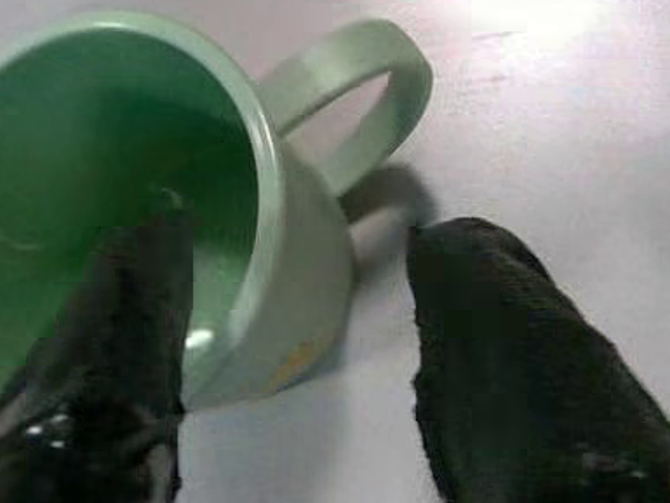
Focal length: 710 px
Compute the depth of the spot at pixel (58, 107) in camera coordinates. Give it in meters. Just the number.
0.148

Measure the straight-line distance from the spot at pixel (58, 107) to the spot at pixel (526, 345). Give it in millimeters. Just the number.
117

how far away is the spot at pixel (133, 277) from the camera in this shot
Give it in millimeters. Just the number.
78

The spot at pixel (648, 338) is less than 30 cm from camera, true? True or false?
True.

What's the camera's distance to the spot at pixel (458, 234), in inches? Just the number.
3.8

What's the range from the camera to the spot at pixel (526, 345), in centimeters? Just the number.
7.2

